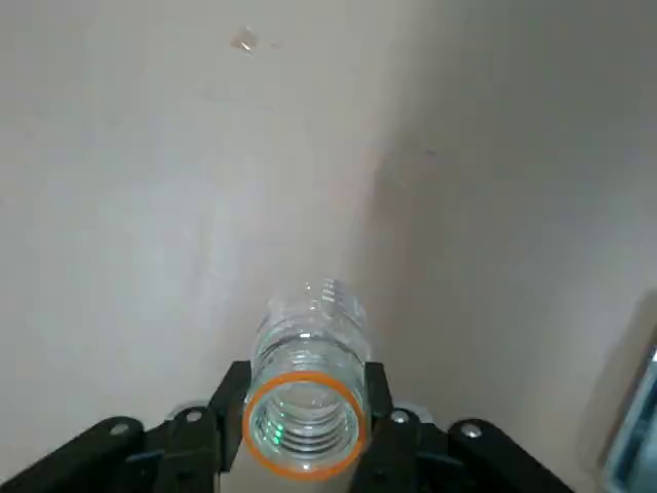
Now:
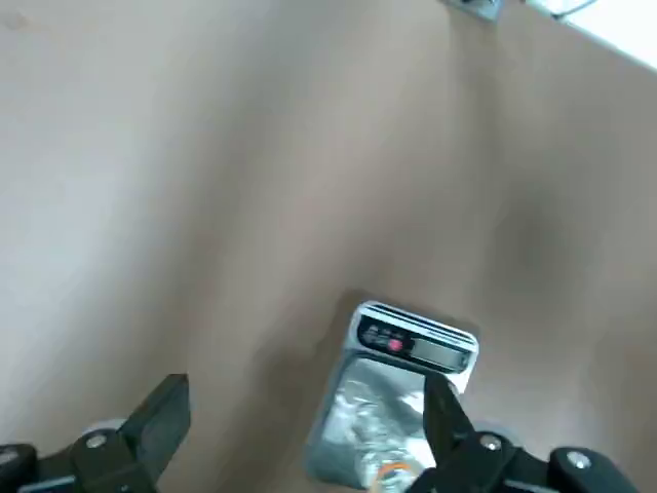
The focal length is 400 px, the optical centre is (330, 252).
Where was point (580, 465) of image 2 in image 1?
on the gripper
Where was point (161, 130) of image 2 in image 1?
[414, 134]
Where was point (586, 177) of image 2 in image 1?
out of view
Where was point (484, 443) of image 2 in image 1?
on the gripper
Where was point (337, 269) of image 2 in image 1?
[630, 268]
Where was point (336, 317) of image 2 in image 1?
[628, 323]
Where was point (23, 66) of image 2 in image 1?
[257, 88]
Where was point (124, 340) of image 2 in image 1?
[393, 368]
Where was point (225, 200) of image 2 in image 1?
[493, 206]
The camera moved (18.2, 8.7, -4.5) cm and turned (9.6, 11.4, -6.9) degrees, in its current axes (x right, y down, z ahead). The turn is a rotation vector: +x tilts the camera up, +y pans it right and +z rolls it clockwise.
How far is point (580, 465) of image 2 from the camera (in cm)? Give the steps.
In image 1: it moves with the camera, so can't triangulate
Depth by eye: about 8.7 cm
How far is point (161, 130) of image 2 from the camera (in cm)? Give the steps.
In image 1: (414, 134)
Lens distortion: small
Without the rotation = (414, 134) rotated by (-9.6, -11.4, 6.9) degrees = (341, 212)
Shift in x = 341 - 161 = 180 px
Pixels from centre = 341 - 330 = 11 px
Depth = (focal length * move right - pixels from centre * move ahead) / shift = (400 * 18.2 - 11 * (-4.5)) / 180 = (7280 - (-49.5)) / 180 = 7329.5 / 180 = 40.7 cm
